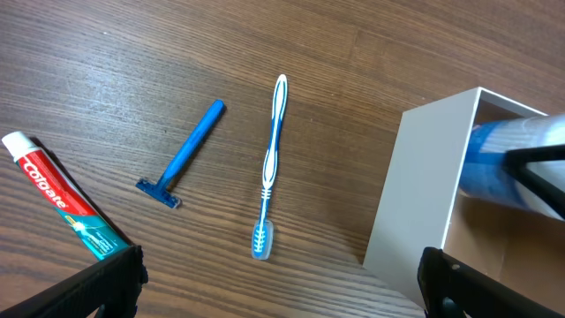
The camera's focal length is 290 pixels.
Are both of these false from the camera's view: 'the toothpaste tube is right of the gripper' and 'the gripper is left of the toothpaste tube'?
yes
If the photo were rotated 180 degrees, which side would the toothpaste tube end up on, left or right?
right
